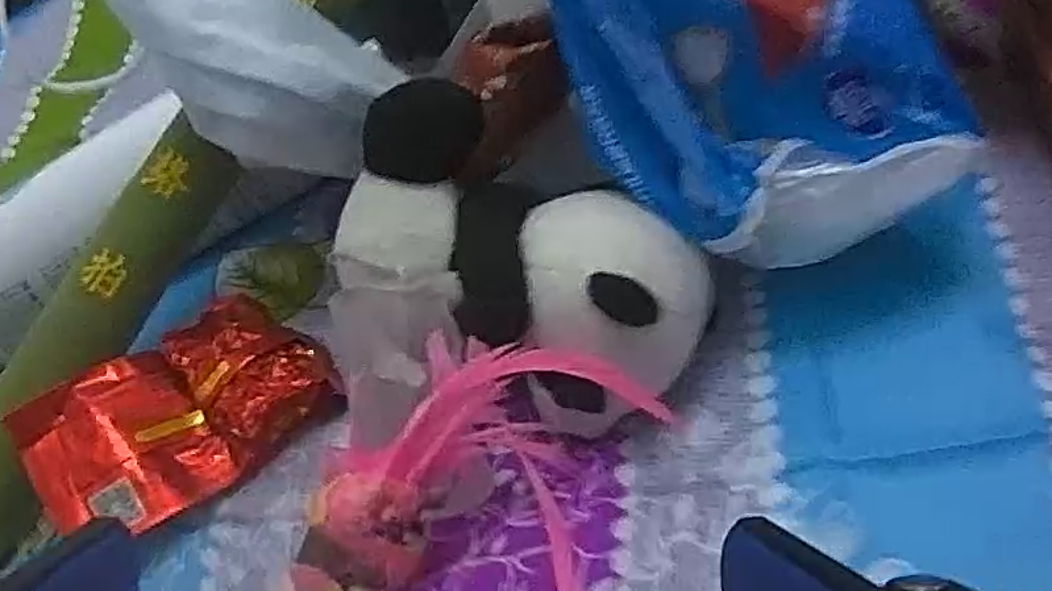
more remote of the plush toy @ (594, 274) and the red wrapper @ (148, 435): The red wrapper
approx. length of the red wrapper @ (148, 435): 10 centimetres
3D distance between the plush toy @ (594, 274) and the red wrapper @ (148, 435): 14 centimetres
